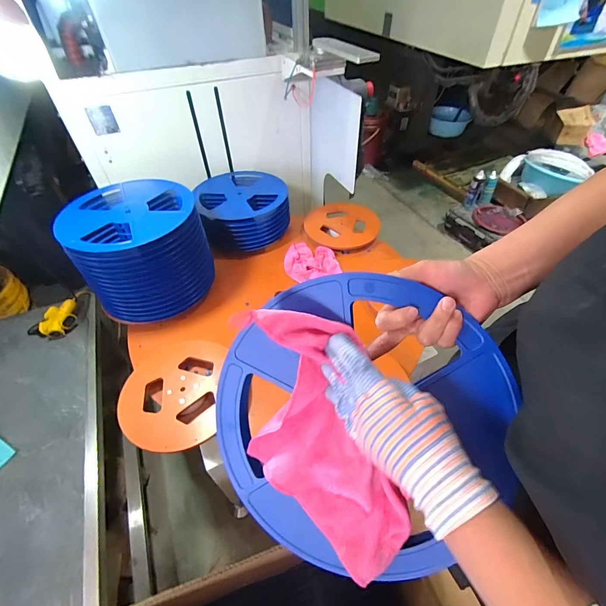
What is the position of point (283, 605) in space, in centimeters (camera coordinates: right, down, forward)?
(-3.8, 59.9, 66.2)

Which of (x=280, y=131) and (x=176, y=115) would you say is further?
(x=280, y=131)

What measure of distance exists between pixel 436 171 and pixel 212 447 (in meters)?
2.605

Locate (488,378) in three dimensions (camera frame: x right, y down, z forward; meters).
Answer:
(0.184, 0.074, 0.320)

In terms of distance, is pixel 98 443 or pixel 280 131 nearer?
pixel 98 443

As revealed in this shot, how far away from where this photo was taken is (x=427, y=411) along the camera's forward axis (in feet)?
0.915

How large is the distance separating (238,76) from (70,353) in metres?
1.012

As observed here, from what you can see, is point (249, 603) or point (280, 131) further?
point (280, 131)

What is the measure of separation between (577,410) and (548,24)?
2404 millimetres

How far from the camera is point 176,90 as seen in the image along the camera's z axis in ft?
3.488

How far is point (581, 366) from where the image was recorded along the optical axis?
19.9cm

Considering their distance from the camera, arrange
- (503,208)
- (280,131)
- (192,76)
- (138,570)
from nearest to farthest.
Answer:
(138,570) < (192,76) < (280,131) < (503,208)

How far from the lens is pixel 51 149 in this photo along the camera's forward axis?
1405 millimetres

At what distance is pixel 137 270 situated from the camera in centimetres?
81.8

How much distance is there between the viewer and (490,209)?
1995mm

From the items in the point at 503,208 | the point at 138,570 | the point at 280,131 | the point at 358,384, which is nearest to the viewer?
the point at 358,384

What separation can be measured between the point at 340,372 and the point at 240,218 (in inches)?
32.53

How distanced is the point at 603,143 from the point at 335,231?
6.639ft

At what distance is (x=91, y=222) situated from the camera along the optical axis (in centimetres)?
83.4

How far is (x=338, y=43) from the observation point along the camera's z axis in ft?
2.989

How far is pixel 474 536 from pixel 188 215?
0.833m

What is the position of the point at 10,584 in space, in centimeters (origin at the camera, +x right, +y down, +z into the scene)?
(-53.2, 51.4, 63.4)

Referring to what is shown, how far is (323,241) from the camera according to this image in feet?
3.830
